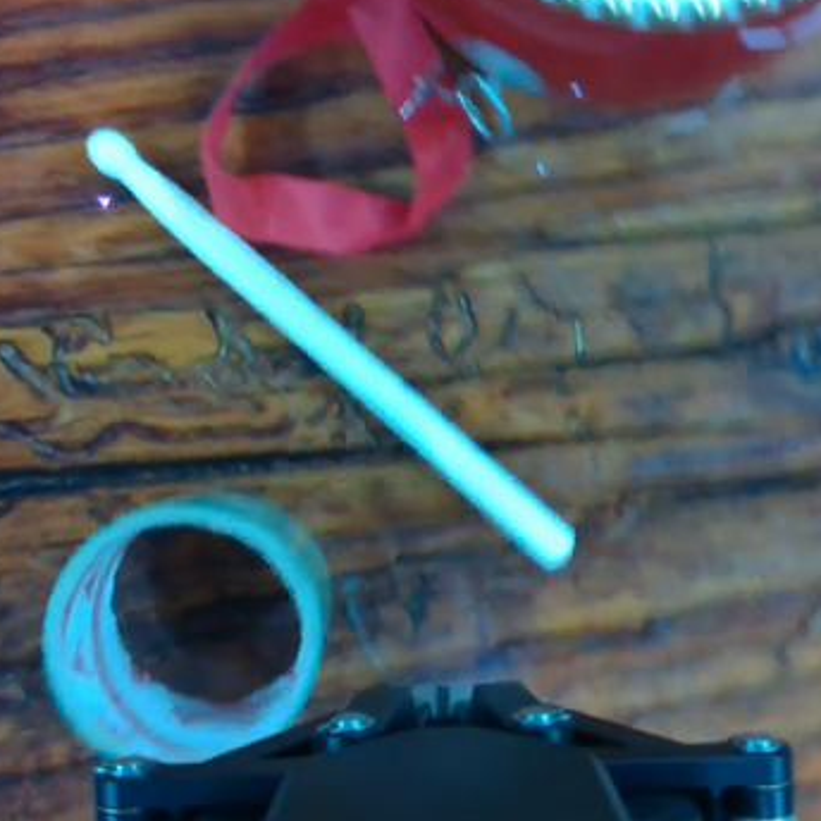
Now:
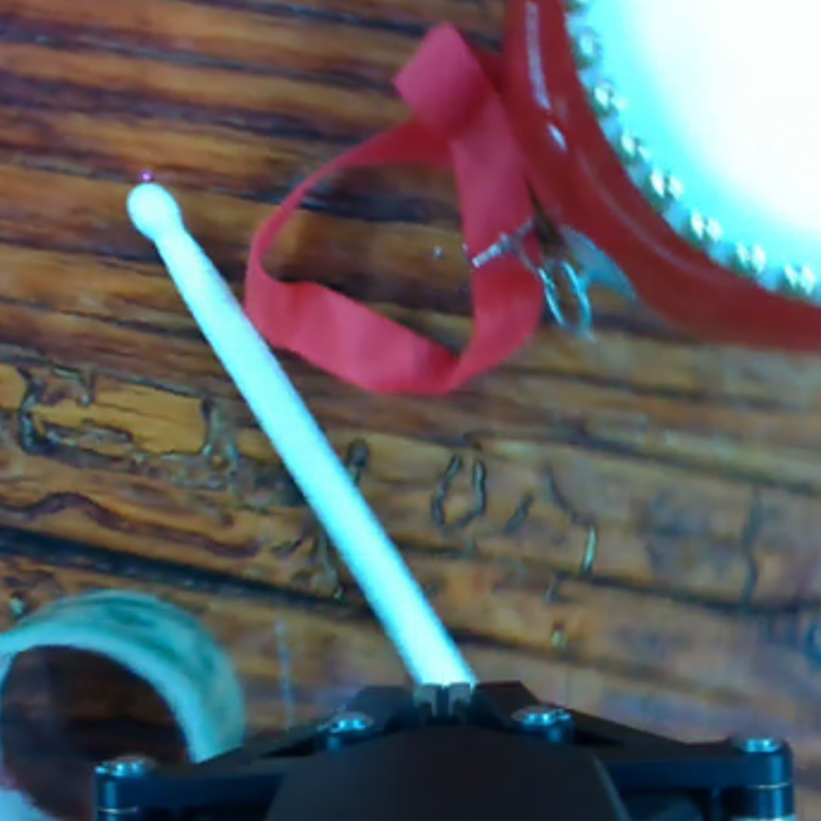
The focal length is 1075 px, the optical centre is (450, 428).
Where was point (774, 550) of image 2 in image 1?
[740, 289]
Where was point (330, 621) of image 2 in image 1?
[374, 467]
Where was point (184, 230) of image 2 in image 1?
[143, 162]
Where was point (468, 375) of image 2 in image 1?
[427, 215]
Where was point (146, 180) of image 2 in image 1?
[97, 128]
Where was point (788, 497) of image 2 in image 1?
[740, 239]
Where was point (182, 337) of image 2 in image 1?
[171, 259]
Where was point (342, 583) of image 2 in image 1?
[373, 430]
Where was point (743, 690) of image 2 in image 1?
[748, 419]
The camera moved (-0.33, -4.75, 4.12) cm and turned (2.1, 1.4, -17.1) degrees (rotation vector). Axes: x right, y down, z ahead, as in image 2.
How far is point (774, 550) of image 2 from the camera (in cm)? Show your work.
Same point in image 1: (740, 289)
Lens distortion: small
Without the rotation = (740, 289) rotated by (-2.1, -1.4, 17.1) degrees = (734, 416)
Shift in y = 416 - 550 = -134 px
Pixels from centre = 416 - 428 = -12 px
Depth = (focal length * move down - pixels from centre * move ahead) / shift = (1075 * (-4.75) - (-12) * 4.12) / (-134) = (-5106.25 - (-49.44)) / (-134) = -5056.81 / (-134) = 37.7 cm
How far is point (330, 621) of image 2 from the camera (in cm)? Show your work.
Same point in image 1: (374, 467)
Lens distortion: small
Without the rotation = (374, 467) rotated by (-2.1, -1.4, 17.1) degrees = (334, 478)
Shift in y = 478 - 621 = -143 px
Pixels from centre = 478 - 428 = 50 px
Depth = (focal length * move down - pixels from centre * move ahead) / shift = (1075 * (-4.75) - 50 * 4.12) / (-143) = (-5106.25 - 206) / (-143) = -5312.25 / (-143) = 37.1 cm
